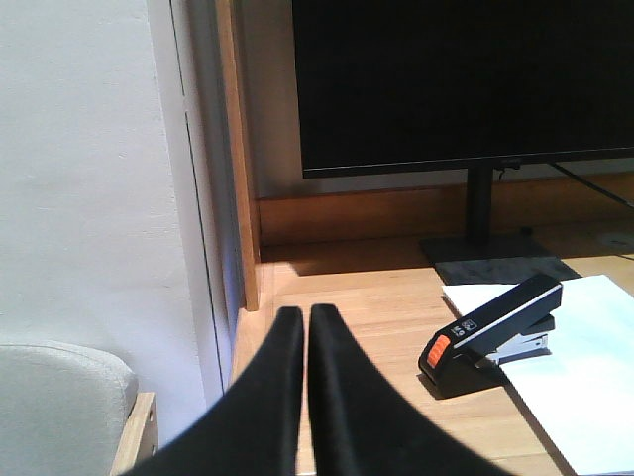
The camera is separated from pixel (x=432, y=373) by 45.6 centimeters.
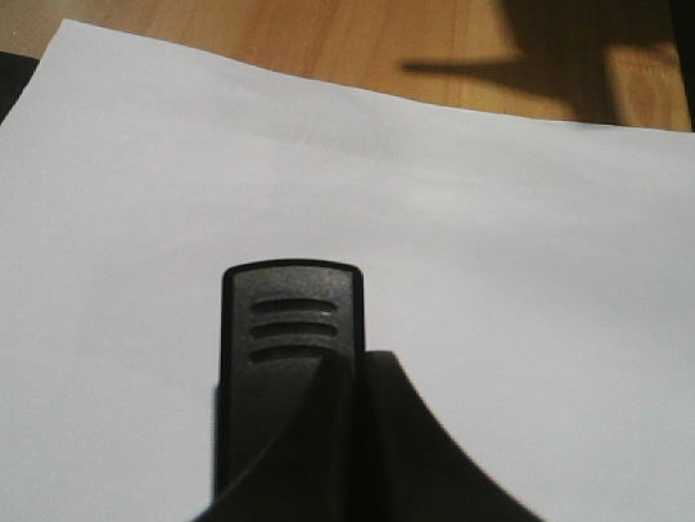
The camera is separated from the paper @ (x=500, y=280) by 25.0 centimeters.
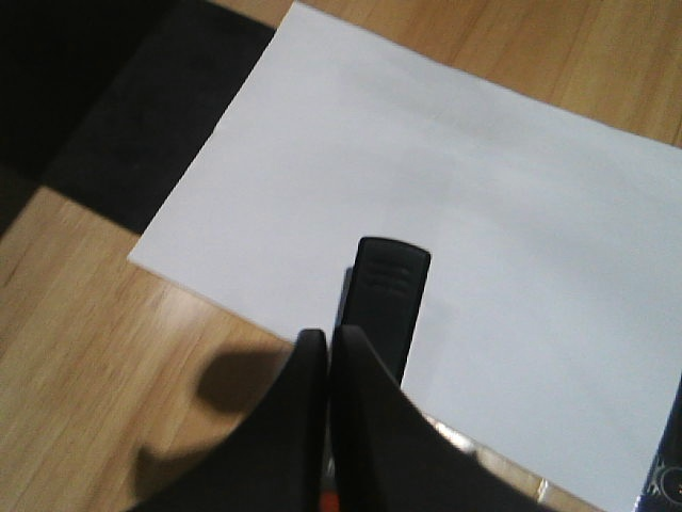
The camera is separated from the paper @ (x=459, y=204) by 32.4 centimeters.
